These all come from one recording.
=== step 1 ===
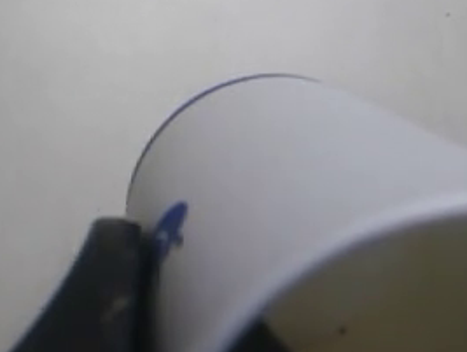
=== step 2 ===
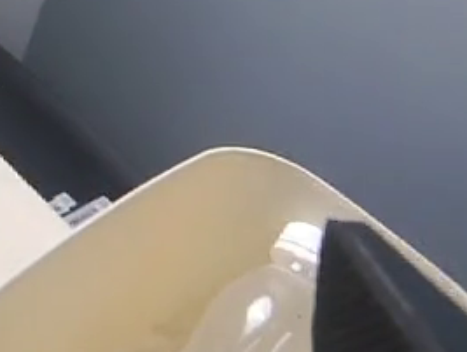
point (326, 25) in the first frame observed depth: 20.8 cm.
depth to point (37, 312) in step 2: 35.4 cm.
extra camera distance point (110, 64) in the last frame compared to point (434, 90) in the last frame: 17.4 cm.
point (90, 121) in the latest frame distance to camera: 94.0 cm.
